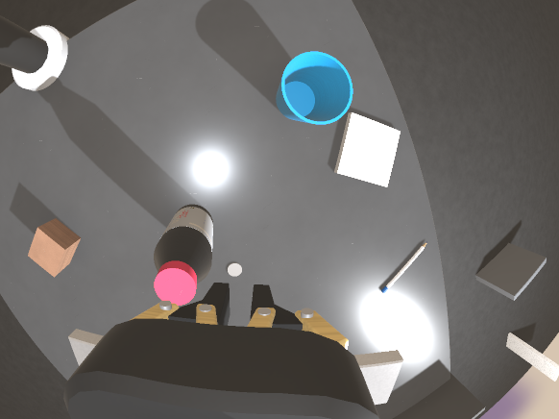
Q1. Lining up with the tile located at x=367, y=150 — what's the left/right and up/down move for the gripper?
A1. Right by 5.6 in / up by 2.6 in

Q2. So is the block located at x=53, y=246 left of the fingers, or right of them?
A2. Left

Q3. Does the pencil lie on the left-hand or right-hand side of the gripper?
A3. Right

